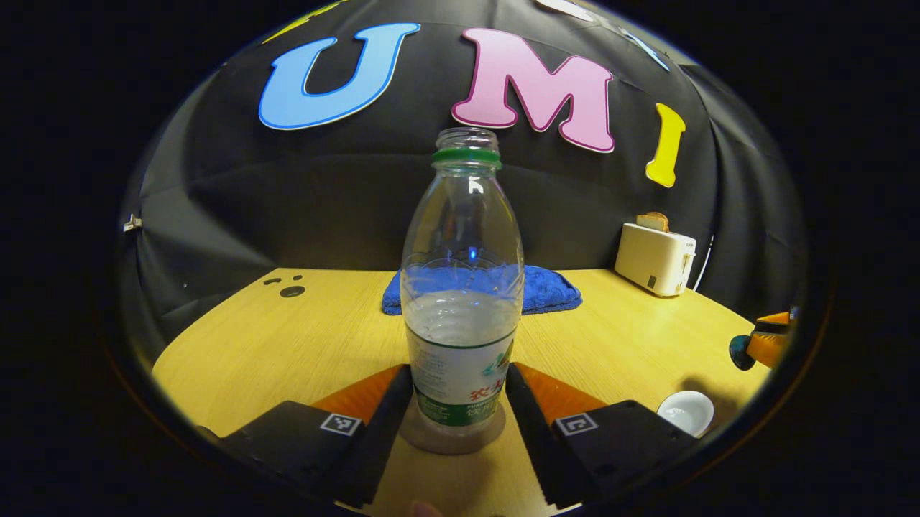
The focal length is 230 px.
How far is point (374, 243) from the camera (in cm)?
42.4
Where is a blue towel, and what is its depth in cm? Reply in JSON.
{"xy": [550, 295], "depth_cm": 35.0}
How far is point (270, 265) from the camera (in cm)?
41.9
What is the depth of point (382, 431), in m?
0.068
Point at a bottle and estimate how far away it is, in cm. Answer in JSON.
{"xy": [461, 271], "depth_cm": 8.9}
